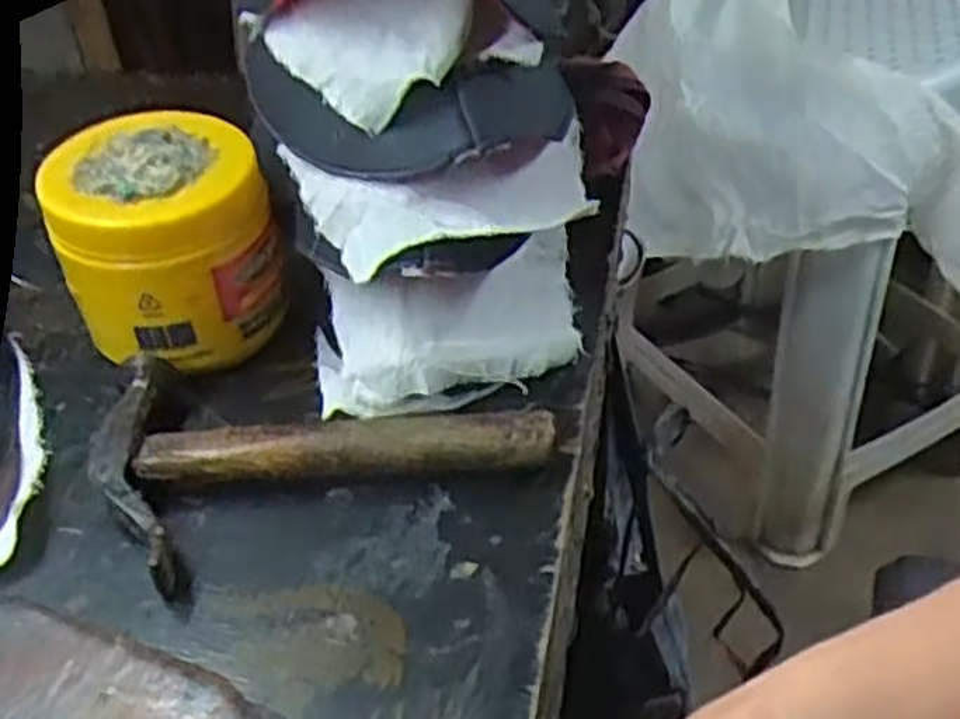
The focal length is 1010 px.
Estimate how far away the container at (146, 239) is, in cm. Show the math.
Edges: (180, 109), (180, 371)
Real size ~ 12.0 cm
Apparent size = 371 - 109 = 262 px
Depth = focal length * real size / apparent size = 1010 * 12.0 / 262 = 46.3 cm
